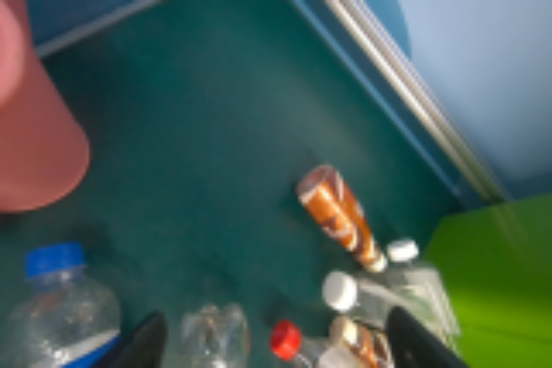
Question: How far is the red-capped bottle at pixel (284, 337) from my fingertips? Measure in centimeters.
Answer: 13.9 cm.

